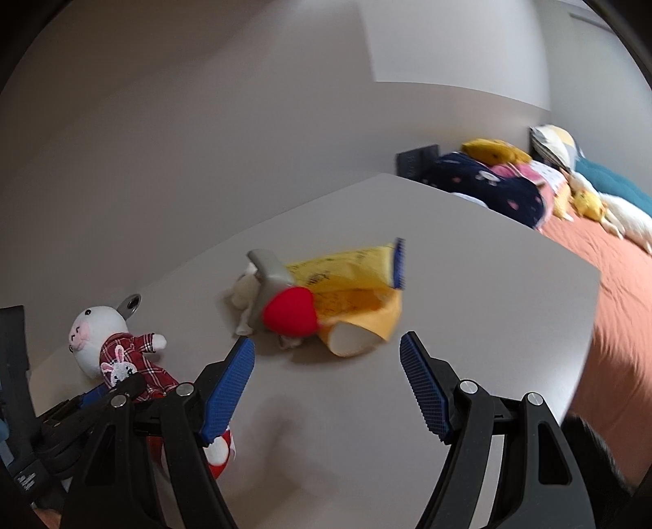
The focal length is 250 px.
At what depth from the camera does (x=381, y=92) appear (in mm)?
420

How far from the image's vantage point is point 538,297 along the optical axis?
0.677 feet

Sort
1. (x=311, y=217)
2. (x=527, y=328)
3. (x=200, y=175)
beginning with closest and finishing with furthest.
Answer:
(x=527, y=328) < (x=200, y=175) < (x=311, y=217)

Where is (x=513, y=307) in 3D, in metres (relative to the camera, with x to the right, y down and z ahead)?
(0.194, 0.034, 0.208)

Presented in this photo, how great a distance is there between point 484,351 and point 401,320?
86mm

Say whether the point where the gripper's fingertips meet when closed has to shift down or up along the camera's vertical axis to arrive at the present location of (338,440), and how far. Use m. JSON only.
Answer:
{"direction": "down", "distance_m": 0.085}

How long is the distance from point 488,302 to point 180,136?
45.7 centimetres

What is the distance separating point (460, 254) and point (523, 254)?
0.099 m

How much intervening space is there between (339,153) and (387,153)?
0.136 m

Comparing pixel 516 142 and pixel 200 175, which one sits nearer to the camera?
pixel 200 175

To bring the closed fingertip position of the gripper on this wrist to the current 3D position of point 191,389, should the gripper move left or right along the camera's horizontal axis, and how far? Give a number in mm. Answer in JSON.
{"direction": "left", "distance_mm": 50}

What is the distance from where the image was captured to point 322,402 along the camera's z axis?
181 mm

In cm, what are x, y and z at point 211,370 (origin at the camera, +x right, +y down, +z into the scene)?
(-4.8, 3.9, 8.9)

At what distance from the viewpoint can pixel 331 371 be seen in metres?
0.201

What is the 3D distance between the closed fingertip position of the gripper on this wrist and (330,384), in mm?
82

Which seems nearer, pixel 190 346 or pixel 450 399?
pixel 450 399

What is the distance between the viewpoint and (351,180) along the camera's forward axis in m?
0.500

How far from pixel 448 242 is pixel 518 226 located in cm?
14.5

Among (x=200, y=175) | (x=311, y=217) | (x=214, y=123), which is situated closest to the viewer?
(x=214, y=123)

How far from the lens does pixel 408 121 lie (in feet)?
1.628

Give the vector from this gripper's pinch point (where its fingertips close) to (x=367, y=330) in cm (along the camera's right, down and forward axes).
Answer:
(2.7, 0.4, 4.9)

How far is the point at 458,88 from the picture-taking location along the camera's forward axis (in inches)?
20.59

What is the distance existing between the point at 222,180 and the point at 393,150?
1.268ft

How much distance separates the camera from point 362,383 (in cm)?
18.8

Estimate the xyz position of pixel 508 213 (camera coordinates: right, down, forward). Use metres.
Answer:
(0.359, -0.124, 0.393)

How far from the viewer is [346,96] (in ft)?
1.281
